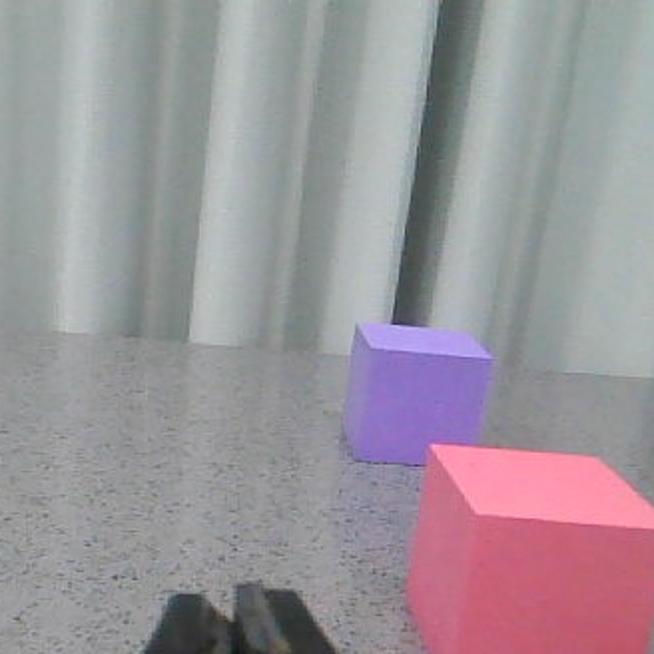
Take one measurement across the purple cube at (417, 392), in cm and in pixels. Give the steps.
True size ≈ 7.5 cm
Edge pixels: (410, 463), (425, 327)
Size in pixels = √((425 − 410)² + (463 − 327)²) = 137 px
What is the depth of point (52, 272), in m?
0.706
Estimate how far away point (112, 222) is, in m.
0.695
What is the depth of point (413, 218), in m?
0.716
